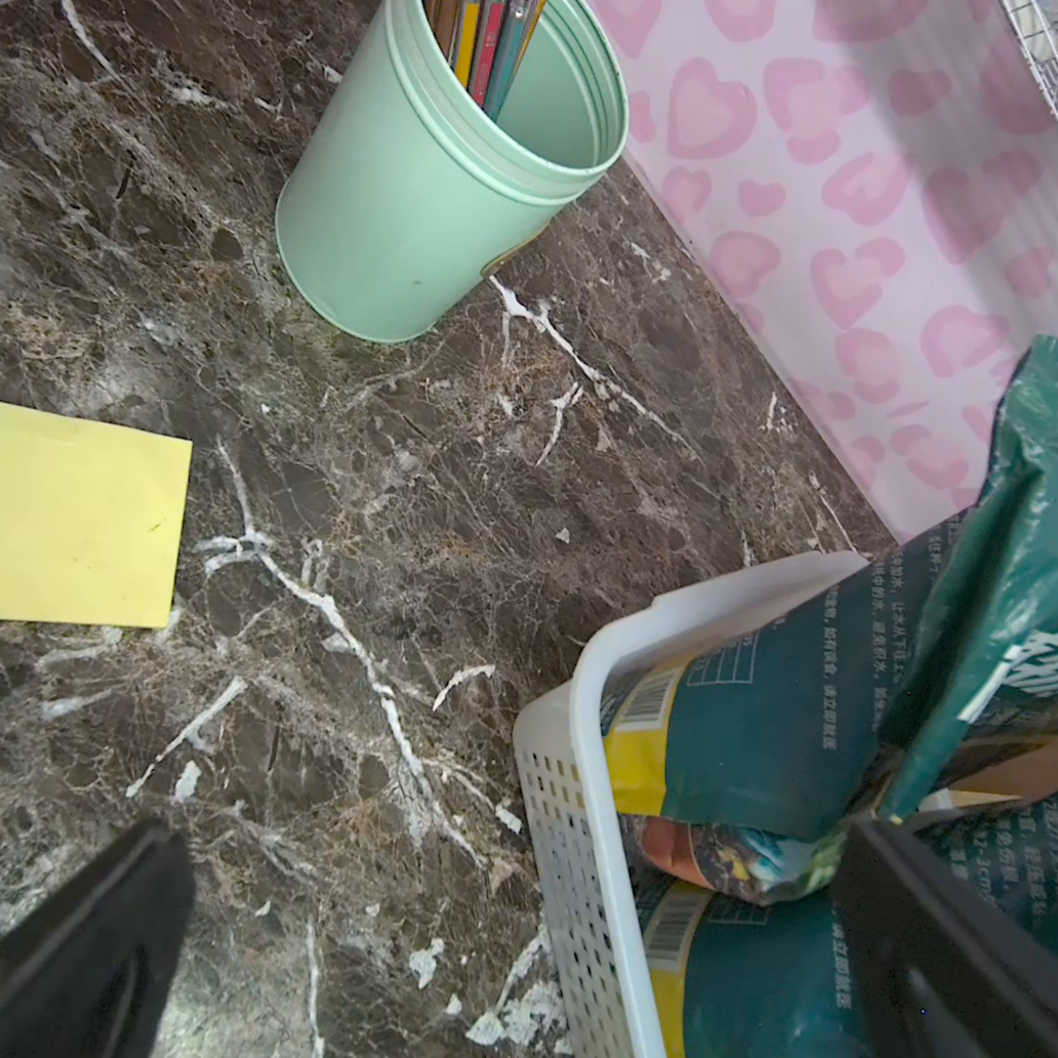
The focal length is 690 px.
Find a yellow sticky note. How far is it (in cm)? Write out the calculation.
Position in the image: (60, 548)
Edges: (48, 620), (87, 420)
Size in pixels = sqrt((87 - 48)^2 + (620 - 420)^2) = 204 px
True size ≈ 7.7 cm
Depth = focal length * true size / size in pixels = 690 * 7.7 / 204 = 26.0 cm
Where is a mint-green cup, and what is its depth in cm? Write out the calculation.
Position in the image: (423, 186)
Edges: (336, 93), (561, 208)
Size in pixels = sqrt((561 - 336)^2 + (208 - 93)^2) = 253 px
True size ≈ 10.5 cm
Depth = focal length * true size / size in pixels = 690 * 10.5 / 253 = 28.6 cm
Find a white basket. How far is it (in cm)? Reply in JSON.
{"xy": [696, 616], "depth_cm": 31.8}
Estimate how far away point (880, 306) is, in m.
0.567
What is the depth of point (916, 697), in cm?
20.8
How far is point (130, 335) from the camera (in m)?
0.310
